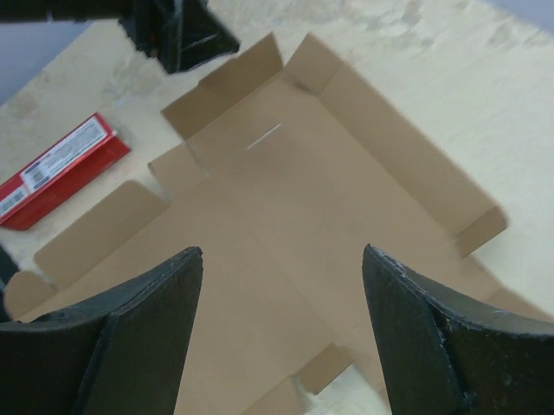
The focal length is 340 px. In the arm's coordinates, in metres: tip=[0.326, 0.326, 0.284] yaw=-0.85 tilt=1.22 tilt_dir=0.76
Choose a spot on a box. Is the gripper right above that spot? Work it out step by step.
Box: pixel (67, 166)
Where the gripper would land: (305, 303)
Gap right in the picture ≈ -0.298 m
Gap up in the picture ≈ 0.166 m
Picture right, in the arm's axes = (cos(yaw), sin(yaw)) = (cos(-0.85), sin(-0.85)) = (0.660, -0.751)
Picture up, in the arm's axes = (-sin(yaw), cos(yaw)) = (0.751, 0.660)
Move = gap right × picture right + gap up × picture up = -0.298 × (0.660, -0.751) + 0.166 × (0.751, 0.660) = (-0.072, 0.333) m
New position = tip + move = (0.326, 0.326) + (-0.072, 0.333) = (0.254, 0.659) m
Length of the move = √((-0.072)² + 0.333²) = 0.341 m
Lined up (within 0.02 m)? 0.341 ≥ 0.02, so no
